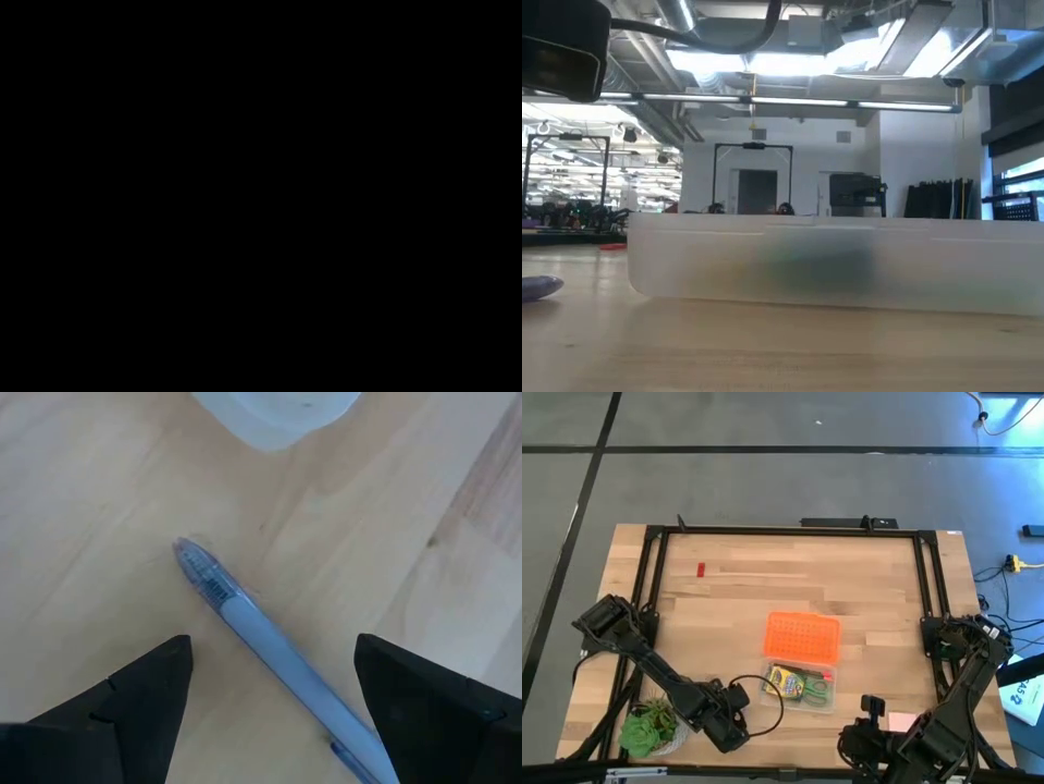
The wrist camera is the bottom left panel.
fingertip offset to the greyish-purple pen at [255, 625]: 0.4 cm left, 1.0 cm up and 0.2 cm back
